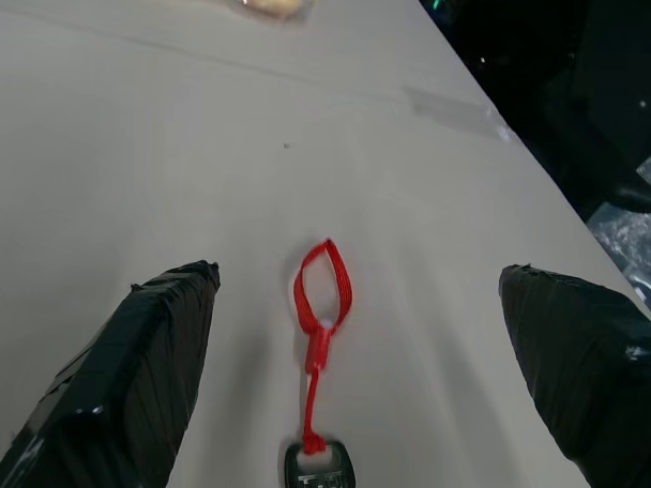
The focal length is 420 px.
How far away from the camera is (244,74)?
31.3 centimetres

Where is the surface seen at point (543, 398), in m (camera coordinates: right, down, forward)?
(0.043, 0.031, 0.085)

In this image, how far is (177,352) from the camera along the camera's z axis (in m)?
0.075

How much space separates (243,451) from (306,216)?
12.0cm

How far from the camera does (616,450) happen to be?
0.216ft

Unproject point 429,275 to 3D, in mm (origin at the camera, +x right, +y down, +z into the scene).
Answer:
(53, 16, 217)

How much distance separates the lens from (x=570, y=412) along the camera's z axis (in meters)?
0.076

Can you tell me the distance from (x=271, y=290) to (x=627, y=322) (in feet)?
0.443

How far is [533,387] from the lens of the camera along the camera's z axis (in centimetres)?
8.9

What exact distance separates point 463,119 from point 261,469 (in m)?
0.342

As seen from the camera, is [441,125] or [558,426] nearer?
[558,426]

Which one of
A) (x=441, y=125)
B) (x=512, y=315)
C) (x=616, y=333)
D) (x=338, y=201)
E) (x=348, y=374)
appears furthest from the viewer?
(x=441, y=125)

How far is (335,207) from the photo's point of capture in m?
0.234

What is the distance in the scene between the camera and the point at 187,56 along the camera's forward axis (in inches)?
12.11

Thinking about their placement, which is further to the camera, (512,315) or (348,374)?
(348,374)

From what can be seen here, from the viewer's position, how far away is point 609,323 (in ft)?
0.230

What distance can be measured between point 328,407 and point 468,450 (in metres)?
0.051

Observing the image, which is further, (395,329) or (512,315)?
(395,329)

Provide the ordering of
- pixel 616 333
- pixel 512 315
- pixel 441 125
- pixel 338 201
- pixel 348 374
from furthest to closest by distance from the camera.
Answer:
pixel 441 125
pixel 338 201
pixel 348 374
pixel 512 315
pixel 616 333

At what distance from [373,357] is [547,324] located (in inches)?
3.78

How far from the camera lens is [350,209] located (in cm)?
23.6

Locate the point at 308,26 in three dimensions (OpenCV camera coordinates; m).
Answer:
(-0.017, -0.219, 0.420)

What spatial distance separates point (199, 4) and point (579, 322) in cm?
41.9
